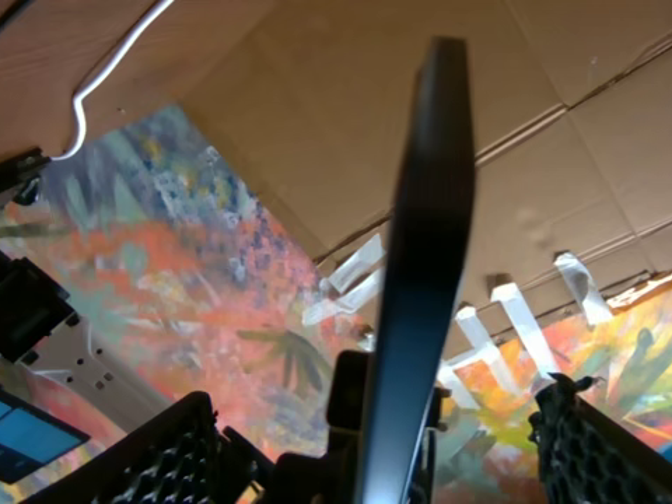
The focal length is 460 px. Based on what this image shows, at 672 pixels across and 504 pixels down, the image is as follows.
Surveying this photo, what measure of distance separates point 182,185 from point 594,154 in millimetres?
852

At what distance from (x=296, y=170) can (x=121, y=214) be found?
47.3cm

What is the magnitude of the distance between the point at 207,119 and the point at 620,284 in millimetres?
926

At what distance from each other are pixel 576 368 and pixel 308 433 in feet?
2.68

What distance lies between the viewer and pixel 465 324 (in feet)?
3.51

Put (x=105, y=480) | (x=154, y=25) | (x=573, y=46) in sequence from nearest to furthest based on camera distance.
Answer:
(x=105, y=480) → (x=154, y=25) → (x=573, y=46)

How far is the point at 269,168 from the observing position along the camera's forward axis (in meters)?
0.96

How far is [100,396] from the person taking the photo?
44.7 centimetres

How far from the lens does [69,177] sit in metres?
1.09

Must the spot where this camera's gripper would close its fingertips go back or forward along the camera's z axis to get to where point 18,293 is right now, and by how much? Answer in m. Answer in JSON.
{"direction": "forward", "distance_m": 0.339}

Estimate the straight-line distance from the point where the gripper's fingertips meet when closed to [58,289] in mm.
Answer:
458

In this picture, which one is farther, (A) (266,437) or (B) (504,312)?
(A) (266,437)

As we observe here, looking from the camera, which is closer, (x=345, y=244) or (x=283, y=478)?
(x=283, y=478)

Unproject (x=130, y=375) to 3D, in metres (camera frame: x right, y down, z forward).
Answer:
(-0.202, 0.123, 0.461)

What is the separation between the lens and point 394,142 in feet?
2.87

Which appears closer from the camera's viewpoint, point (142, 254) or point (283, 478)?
point (283, 478)

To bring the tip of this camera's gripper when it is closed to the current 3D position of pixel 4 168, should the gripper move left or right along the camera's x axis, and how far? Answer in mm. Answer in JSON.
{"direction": "left", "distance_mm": 360}

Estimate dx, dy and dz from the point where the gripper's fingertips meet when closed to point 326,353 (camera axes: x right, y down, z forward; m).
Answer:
(-0.027, 0.240, 1.136)

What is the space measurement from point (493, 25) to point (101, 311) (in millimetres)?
1211

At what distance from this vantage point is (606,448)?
0.241 ft

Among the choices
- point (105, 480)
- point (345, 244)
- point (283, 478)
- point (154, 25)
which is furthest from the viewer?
point (345, 244)

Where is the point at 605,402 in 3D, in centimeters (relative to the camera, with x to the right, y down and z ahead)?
(68.2, 38.1, 110.2)

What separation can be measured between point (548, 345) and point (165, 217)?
955mm

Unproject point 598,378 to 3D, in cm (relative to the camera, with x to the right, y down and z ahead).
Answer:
(64.1, 31.0, 106.6)

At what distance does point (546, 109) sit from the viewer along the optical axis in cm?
78.6

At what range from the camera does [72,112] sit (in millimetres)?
523

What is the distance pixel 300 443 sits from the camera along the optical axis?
57.96 inches
